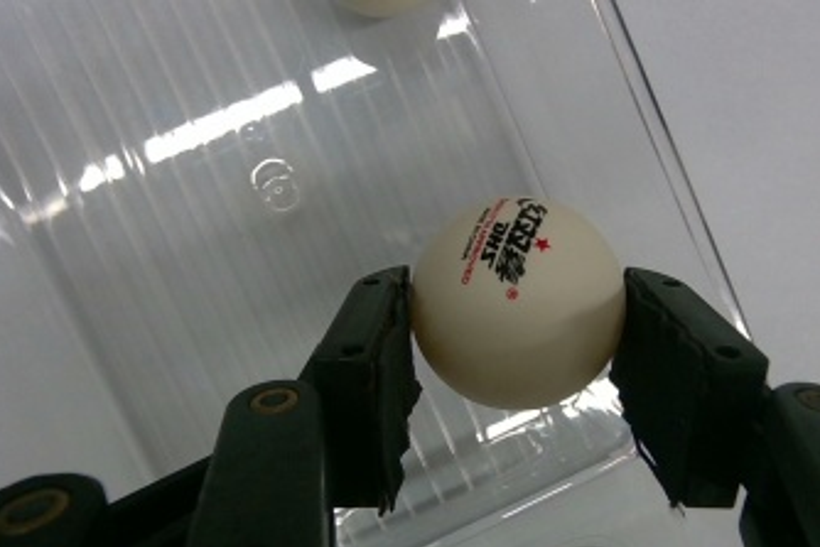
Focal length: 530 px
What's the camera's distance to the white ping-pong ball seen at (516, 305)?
That's 8.7 cm.
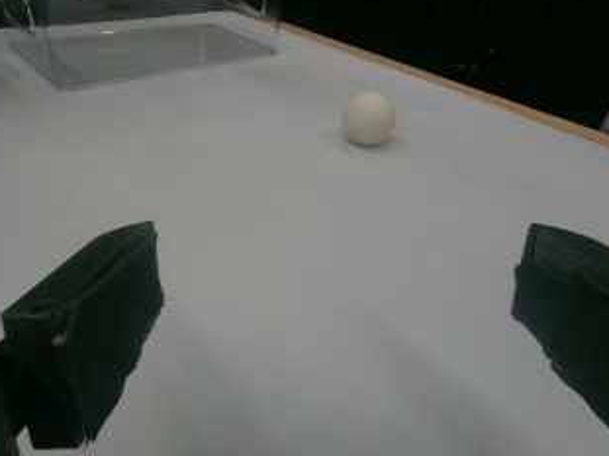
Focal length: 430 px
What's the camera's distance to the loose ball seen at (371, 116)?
That's 30.5 cm.
